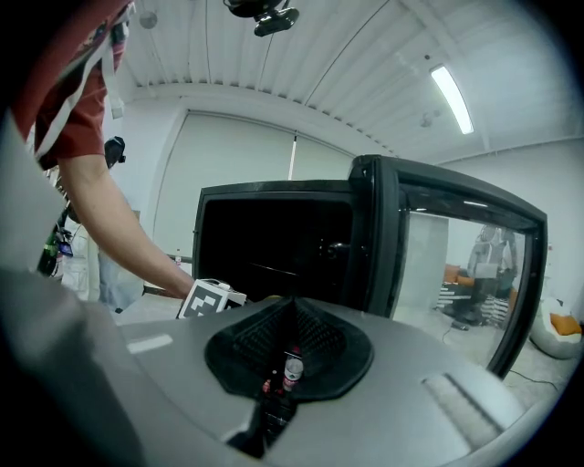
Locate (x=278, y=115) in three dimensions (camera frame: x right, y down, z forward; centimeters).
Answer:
(-22.0, -165.5, 163.4)

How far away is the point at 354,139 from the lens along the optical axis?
1.999 m

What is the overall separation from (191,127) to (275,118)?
48.38 inches

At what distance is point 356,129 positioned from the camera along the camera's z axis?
1971 millimetres

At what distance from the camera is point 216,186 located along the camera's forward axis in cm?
28.2

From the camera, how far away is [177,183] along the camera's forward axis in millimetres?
1415

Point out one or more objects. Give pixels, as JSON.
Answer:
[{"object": "fridge", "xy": [274, 246]}]

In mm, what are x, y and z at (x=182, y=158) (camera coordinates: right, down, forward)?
(-1478, -962, 1412)

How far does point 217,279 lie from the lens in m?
0.313

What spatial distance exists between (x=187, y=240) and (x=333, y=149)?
266.6 centimetres

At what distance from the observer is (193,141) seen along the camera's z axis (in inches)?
56.75

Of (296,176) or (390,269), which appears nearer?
(390,269)

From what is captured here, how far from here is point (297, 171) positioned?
197.3 cm

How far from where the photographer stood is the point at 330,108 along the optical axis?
5.393 feet

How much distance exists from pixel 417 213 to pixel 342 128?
254.7 cm

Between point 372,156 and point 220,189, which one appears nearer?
point 372,156

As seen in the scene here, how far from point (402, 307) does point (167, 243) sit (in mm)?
2176

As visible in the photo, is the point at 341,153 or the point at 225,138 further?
the point at 341,153
